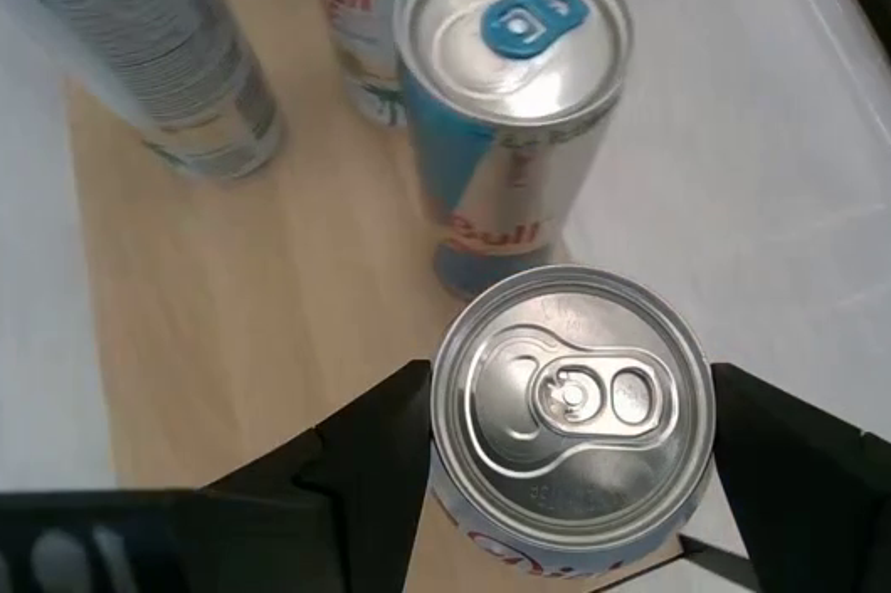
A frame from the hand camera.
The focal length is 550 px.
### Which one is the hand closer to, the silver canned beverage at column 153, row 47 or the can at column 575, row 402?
The can

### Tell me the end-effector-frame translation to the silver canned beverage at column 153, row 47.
124 mm left; 69 mm up; 86 mm forward

